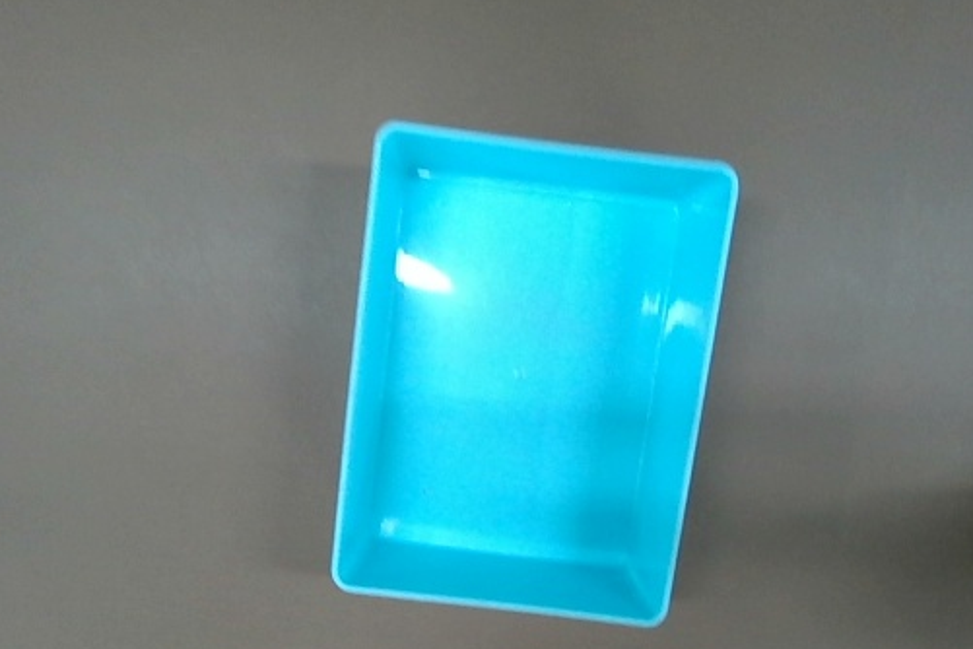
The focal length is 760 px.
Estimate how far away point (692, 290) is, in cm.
55.5
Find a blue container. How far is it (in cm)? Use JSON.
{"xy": [540, 290], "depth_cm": 60.4}
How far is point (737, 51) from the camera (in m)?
0.58
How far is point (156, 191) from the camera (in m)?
0.59
